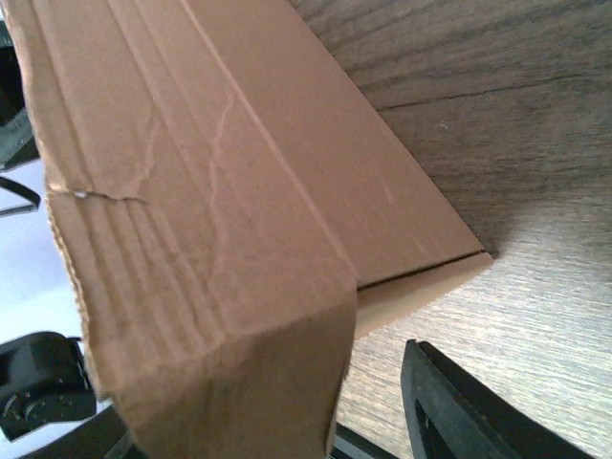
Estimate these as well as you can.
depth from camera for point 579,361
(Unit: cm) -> 12.8 centimetres.
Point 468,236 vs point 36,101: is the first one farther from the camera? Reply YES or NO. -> YES.
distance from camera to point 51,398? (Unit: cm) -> 34.0 centimetres.
